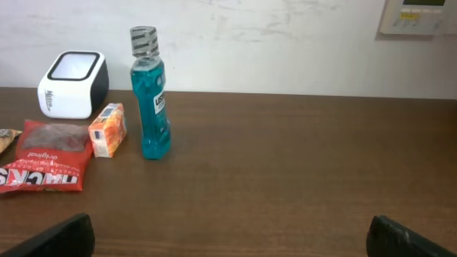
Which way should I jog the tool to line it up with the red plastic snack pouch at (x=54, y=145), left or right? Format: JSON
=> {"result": "left"}
